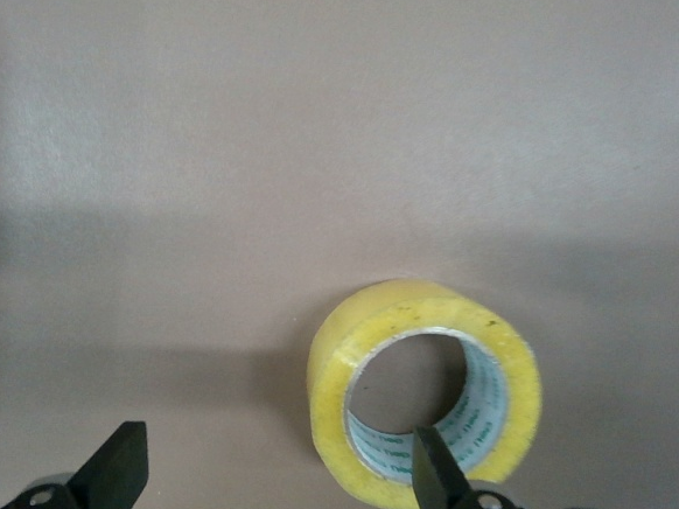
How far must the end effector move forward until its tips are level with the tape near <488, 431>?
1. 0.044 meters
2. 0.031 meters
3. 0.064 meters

3

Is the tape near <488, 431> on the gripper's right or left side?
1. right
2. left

1

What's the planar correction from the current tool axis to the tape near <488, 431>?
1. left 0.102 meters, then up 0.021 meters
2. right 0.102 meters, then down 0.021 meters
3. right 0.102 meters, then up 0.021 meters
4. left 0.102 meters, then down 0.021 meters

2

